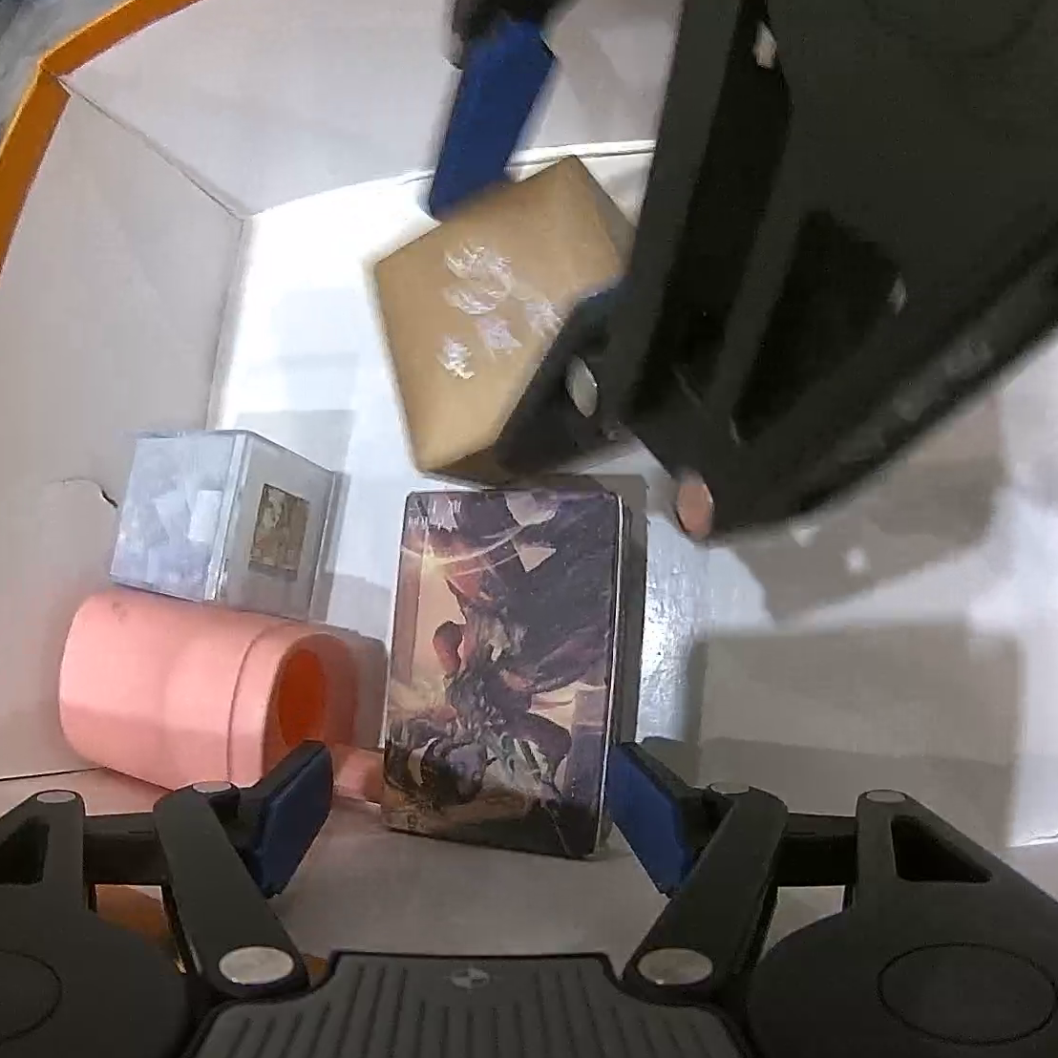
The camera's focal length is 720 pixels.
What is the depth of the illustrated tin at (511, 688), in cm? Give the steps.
Actual span ~ 7.6 cm
Opposite edges: (495, 847), (533, 490)
Apparent span = sqrt((533 - 495)**2 + (847 - 490)**2) = 359 px
Distance = focal length * actual span / apparent span = 720 * 7.6 / 359 = 15.2 cm
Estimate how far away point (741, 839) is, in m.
0.084
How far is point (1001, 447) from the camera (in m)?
0.132
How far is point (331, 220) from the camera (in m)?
0.205
